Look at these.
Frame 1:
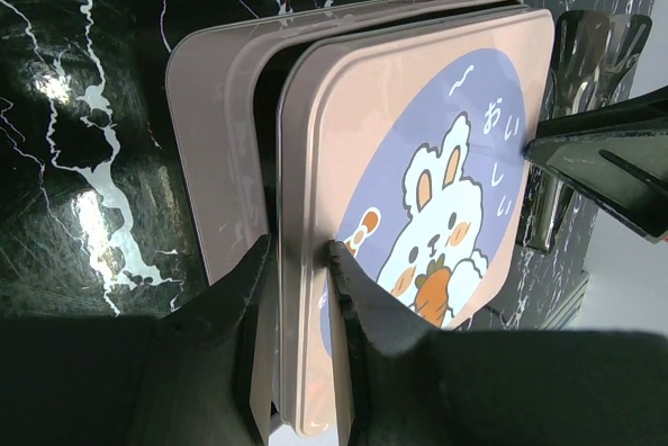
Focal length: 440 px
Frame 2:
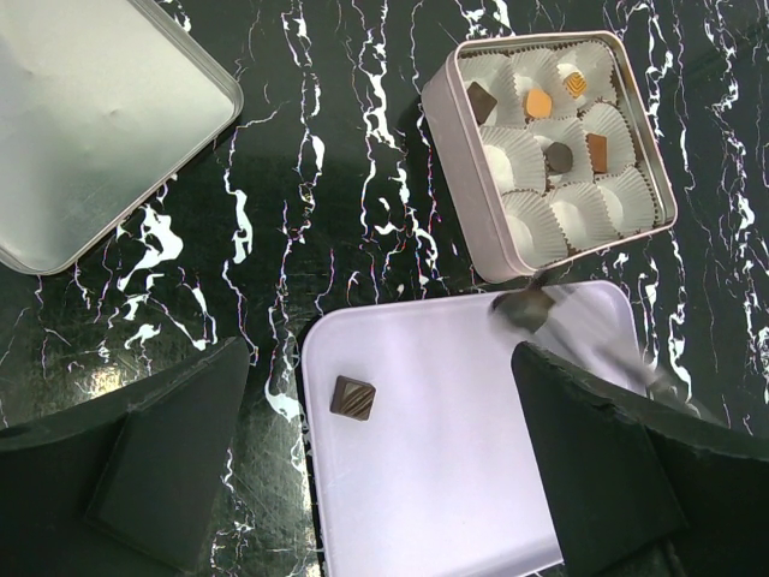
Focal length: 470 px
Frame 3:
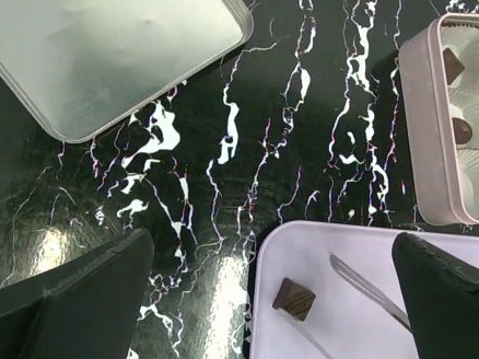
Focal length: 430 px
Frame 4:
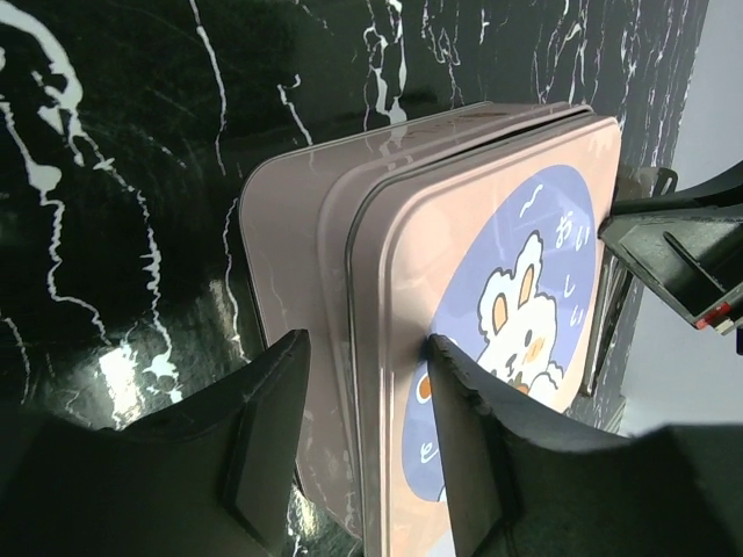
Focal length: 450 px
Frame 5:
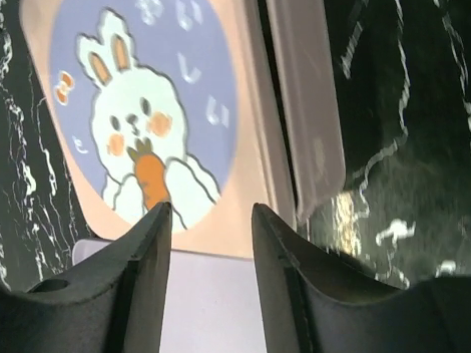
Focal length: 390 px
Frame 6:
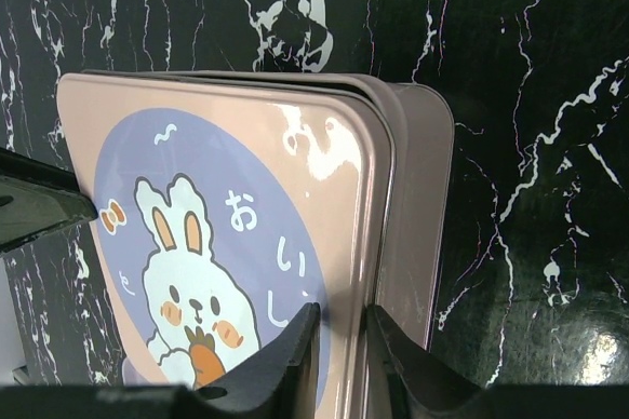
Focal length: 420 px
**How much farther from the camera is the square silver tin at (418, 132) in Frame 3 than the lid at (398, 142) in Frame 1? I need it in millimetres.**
234 mm.

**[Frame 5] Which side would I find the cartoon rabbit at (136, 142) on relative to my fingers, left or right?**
Left.

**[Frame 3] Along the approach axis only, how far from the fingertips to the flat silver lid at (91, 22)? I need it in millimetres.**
225 mm.

